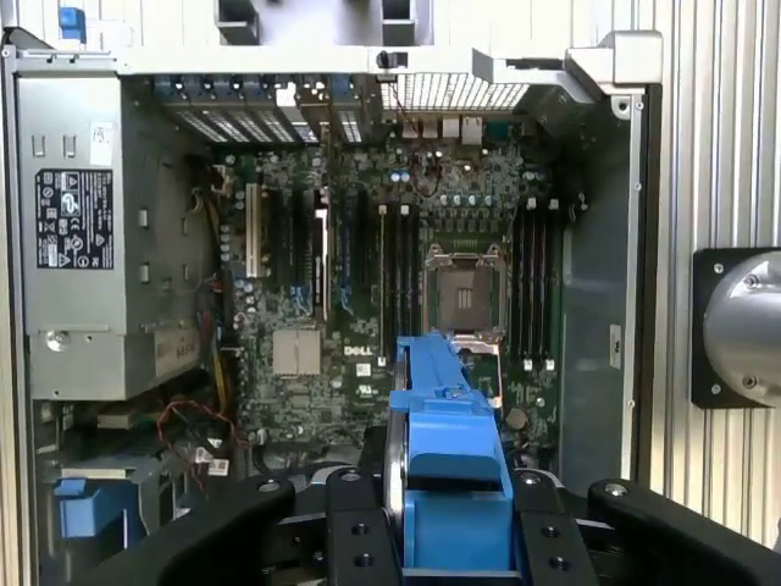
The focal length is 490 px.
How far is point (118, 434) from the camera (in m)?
0.378
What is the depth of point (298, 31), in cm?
45.6
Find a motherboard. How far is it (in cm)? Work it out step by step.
Location: (356, 247)
Edges: (228, 296), (559, 283)
Size in pixels = √((559 - 228)² + (296 - 283)²) = 331 px
Physical size ≈ 31.5 cm
Distance from the camera = focal length × physical size / size in pixels = 490 × 31.5 / 331 = 46.6 cm
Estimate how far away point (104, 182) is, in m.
0.309
